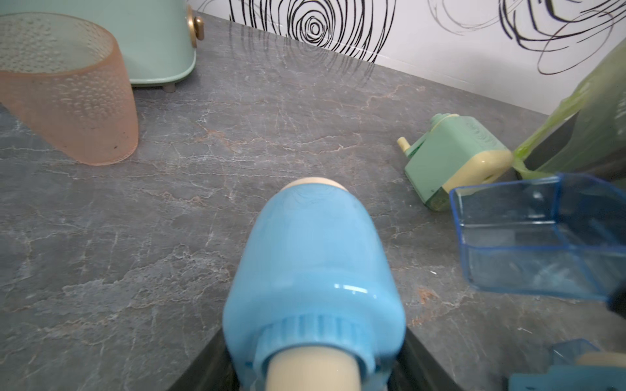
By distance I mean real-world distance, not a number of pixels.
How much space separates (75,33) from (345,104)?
0.29 m

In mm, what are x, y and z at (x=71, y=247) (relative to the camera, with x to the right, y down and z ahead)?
(-163, 32, 149)

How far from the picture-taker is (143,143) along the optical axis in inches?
8.18

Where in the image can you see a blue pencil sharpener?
(315, 270)

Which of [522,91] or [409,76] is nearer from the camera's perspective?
[409,76]

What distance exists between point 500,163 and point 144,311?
303mm

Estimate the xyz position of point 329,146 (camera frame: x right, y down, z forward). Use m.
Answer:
(0.023, -0.060, 0.272)

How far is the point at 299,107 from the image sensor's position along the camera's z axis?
11.89 inches

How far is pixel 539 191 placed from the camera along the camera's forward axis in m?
0.12

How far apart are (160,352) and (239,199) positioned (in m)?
0.11

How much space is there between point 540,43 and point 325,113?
536 mm

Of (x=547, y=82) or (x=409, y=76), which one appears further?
(x=547, y=82)

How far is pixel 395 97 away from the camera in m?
0.39

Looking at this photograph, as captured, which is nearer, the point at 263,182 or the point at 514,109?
the point at 263,182

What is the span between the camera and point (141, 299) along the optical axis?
0.14 metres

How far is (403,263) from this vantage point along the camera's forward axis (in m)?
0.21

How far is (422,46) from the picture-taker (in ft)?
1.54

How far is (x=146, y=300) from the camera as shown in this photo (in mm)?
143
